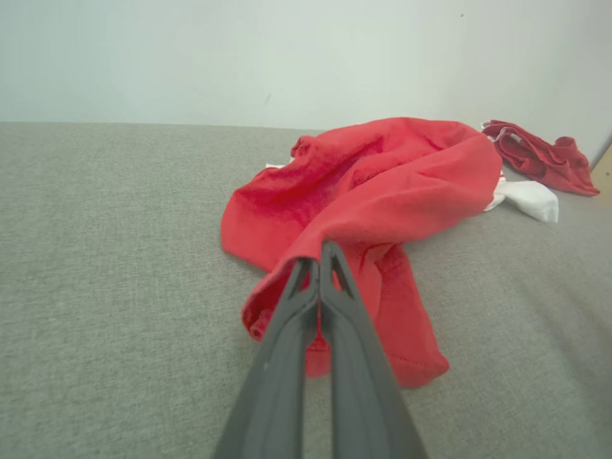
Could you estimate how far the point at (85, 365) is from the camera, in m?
roughly 0.143 m
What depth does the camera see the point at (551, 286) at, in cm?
roughly 25.9 cm
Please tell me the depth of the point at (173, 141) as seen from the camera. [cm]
roughly 33.2 cm
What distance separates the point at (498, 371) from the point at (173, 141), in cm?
roughly 35.5 cm
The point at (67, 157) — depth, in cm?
roughly 26.8 cm
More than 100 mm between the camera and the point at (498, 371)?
yes
